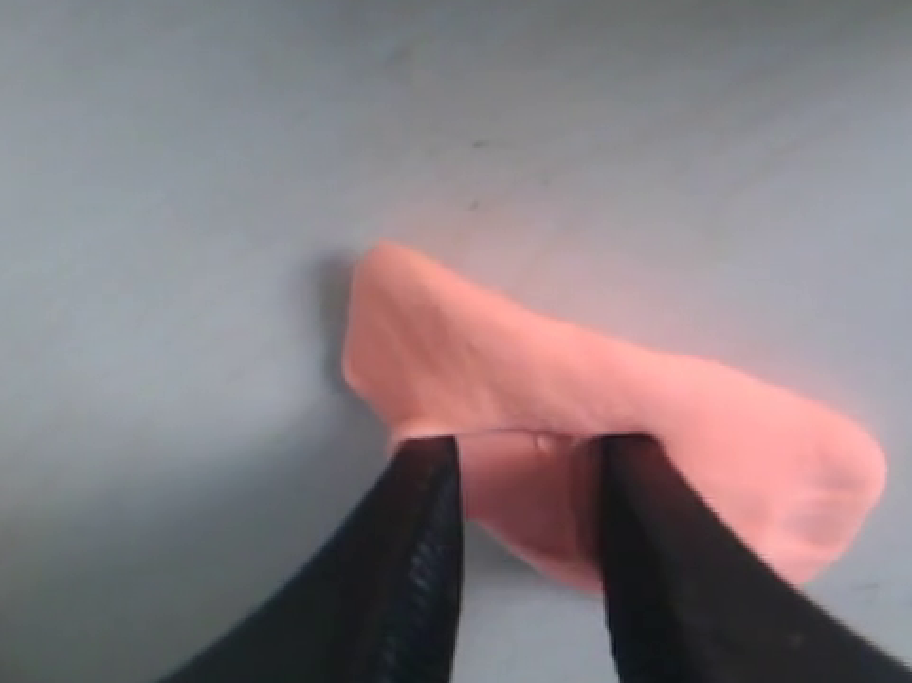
The alignment correction needed for the clay at (444, 355) in the end effector's frame is 1.1 centimeters to the left and 1.9 centimeters up.
